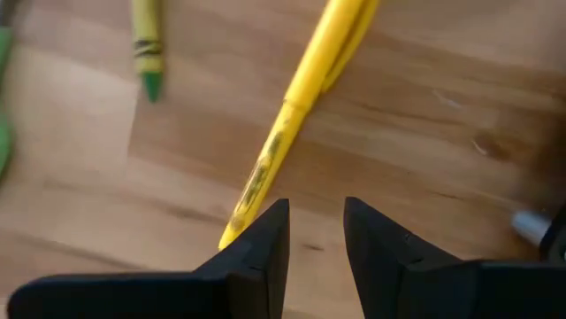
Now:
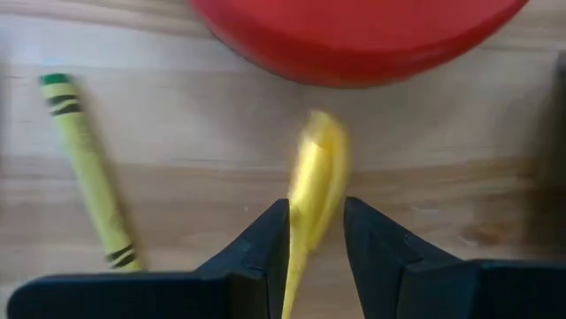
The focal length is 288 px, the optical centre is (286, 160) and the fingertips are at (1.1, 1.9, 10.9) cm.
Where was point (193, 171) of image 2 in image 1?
out of view
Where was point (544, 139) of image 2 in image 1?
out of view
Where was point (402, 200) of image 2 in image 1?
[428, 83]
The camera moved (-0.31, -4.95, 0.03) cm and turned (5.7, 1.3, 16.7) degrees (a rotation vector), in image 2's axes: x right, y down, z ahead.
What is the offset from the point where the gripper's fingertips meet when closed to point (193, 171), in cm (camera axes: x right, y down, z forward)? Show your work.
Same point in image 1: out of view, so can't triangulate
Estimated depth ≈ 11.3 cm
Right of the camera = (x − centre x) × depth ÷ focal length = (193 − 286) × 11.3 ÷ 288 = -3.6 cm
Down from the camera = (y − centre y) × depth ÷ focal length = (171 − 160) × 11.3 ÷ 288 = 0.4 cm
From the fingertips = (right, down, depth) − fingertips = (-3.6, 0.4, 11.3) − (1.1, 1.9, 10.9) = (-4.7, -1.5, 0.4) cm
Between the fingers? maybe
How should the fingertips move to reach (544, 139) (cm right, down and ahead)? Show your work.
Same point in image 1: out of view, so can't triangulate
Estimated depth ≈ 11.6 cm
Right of the camera = (x − centre x) × depth ÷ focal length = (544 − 286) × 11.6 ÷ 288 = 10.4 cm
Down from the camera = (y − centre y) × depth ÷ focal length = (139 − 160) × 11.6 ÷ 288 = -0.8 cm
From the fingertips = (right, down, depth) − fingertips = (10.4, -0.8, 11.6) − (1.1, 1.9, 10.9) = (9.3, -2.7, 0.7) cm
Between the fingers? no
